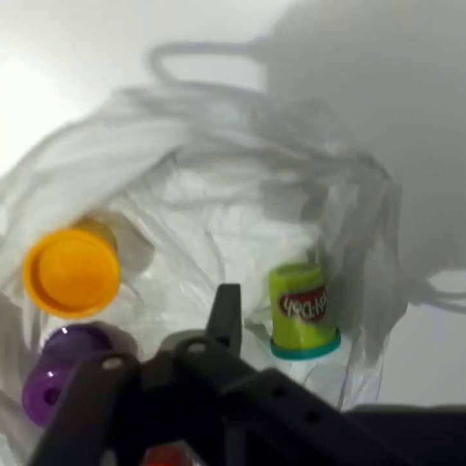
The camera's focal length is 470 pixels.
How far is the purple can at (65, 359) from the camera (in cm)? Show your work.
Actual span ≈ 6.6 cm
Opposite edges: (23, 410), (95, 326)
Span in the image = √((95 − 23)² + (410 − 326)²) = 111 px
Distance from the camera = focal length × actual span / span in the image = 470 × 6.6 / 111 = 27.9 cm
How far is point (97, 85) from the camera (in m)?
0.285
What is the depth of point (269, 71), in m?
0.305
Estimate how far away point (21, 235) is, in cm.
26.3
